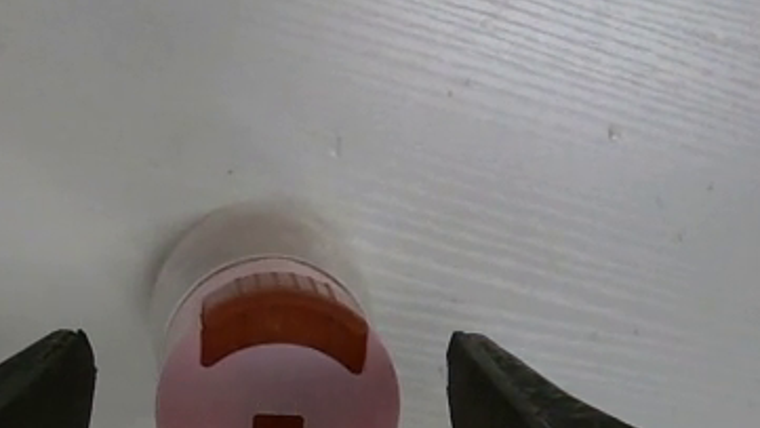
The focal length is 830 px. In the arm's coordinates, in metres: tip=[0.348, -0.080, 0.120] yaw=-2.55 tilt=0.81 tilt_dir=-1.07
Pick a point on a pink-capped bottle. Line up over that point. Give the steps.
Pink-capped bottle: at (278, 378)
Where the gripper would land: (268, 348)
Error right in the picture ≈ 0.002 m
Error up in the picture ≈ -0.005 m
Picture right, in the arm's axes = (cos(yaw), sin(yaw)) = (cos(-2.55), sin(-2.55)) = (-0.830, -0.558)
Picture up, in the arm's axes = (-sin(yaw), cos(yaw)) = (0.558, -0.830)
Move = error right × picture right + error up × picture up = 0.002 × (-0.830, -0.558) + (-0.005) × (0.558, -0.830) = (-0.004, 0.003) m
Goal = tip + move = (0.348, -0.080) + (-0.004, 0.003) = (0.344, -0.077) m
Distance to move = √((-0.004)² + 0.003²) = 0.005 m
Lined up before moving (within 0.02 m)? 0.005 < 0.02, so yes
